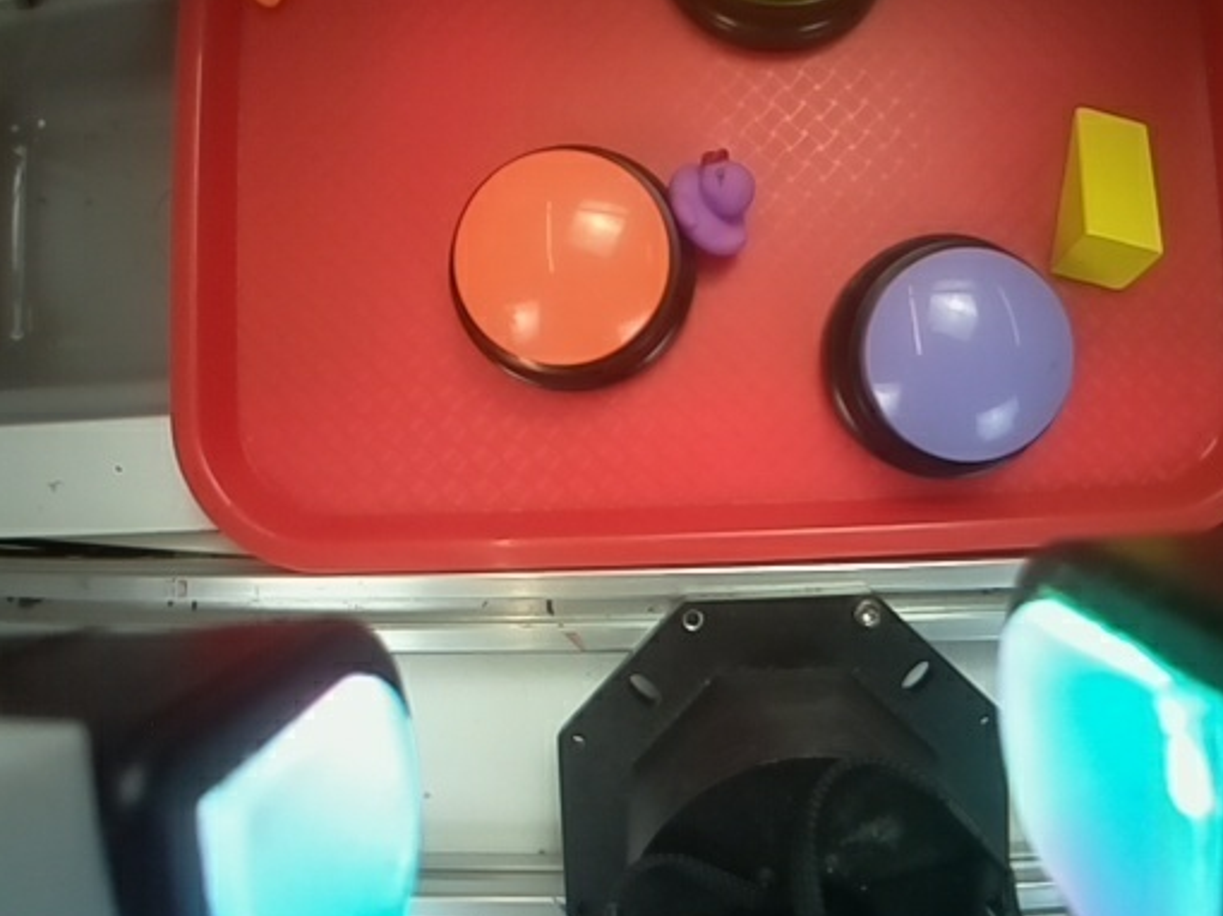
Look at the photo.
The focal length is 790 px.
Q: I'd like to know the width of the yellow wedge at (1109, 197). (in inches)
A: 1.3 inches
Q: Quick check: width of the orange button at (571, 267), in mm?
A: 77 millimeters
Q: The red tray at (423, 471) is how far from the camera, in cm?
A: 28.3 centimeters
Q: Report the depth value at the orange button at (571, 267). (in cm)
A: 25.5 centimeters
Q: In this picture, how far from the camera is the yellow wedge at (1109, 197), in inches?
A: 11.0 inches
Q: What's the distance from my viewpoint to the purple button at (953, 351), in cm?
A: 25.8 centimeters
